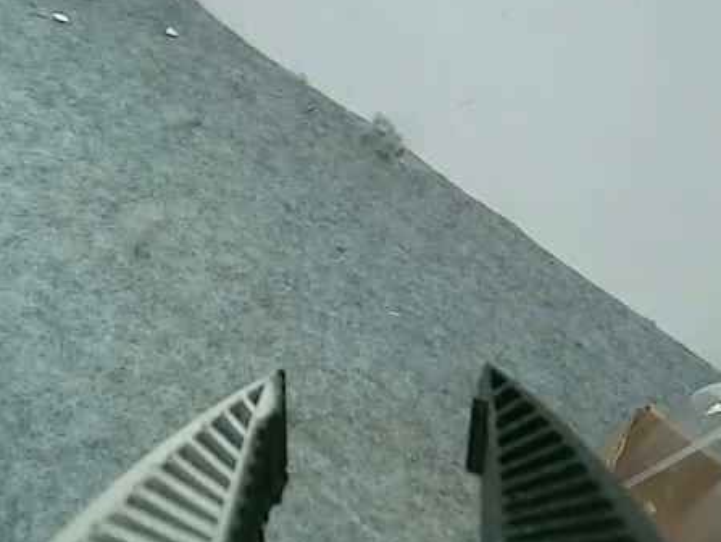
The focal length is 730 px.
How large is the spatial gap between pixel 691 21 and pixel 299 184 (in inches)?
9.09

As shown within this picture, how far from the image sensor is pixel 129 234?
31.0cm

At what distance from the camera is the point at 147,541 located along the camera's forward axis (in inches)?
3.41

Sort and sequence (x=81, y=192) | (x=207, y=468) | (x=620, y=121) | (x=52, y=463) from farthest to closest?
1. (x=620, y=121)
2. (x=81, y=192)
3. (x=52, y=463)
4. (x=207, y=468)

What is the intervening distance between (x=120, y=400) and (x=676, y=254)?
1.154 feet

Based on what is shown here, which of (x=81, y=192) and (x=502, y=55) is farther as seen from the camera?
(x=502, y=55)

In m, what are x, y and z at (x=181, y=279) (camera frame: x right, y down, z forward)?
(-0.074, 0.004, 0.303)

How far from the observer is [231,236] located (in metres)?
0.329

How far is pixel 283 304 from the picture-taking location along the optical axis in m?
0.311

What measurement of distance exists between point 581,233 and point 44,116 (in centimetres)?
32.6

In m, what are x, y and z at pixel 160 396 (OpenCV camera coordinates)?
(-0.072, 0.045, 0.261)

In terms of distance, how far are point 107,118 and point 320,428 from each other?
0.622 ft

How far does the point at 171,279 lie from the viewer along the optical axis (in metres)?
0.301

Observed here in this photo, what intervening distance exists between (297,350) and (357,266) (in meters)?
0.062

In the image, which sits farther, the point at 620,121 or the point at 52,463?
the point at 620,121

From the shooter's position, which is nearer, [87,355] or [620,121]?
[87,355]

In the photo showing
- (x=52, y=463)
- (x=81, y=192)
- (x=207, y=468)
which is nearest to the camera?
(x=207, y=468)

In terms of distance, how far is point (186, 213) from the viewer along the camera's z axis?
330mm

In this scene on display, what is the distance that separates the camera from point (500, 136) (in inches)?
18.93

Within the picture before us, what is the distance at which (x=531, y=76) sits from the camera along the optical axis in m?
0.458

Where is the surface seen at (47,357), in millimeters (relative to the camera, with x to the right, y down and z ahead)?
(-110, 30, 257)

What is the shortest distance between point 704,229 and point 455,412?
23.5 centimetres

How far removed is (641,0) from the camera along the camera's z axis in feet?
1.334
